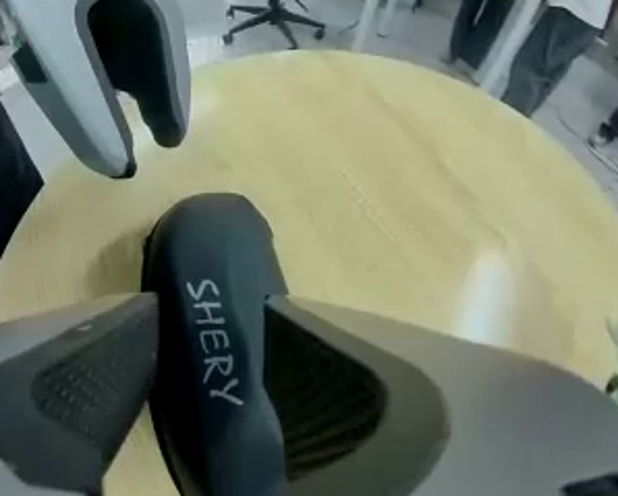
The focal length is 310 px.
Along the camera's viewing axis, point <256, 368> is 12.6 cm out.
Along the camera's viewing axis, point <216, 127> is 25.1 cm out.
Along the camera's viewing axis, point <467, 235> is 25.8 cm out.
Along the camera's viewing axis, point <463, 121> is 33.9 cm out.
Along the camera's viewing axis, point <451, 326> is 21.7 cm out.
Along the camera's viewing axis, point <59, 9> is 7.0 cm out.
